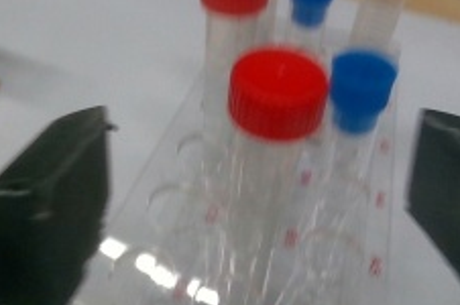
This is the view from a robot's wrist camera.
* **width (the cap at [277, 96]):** 2 cm
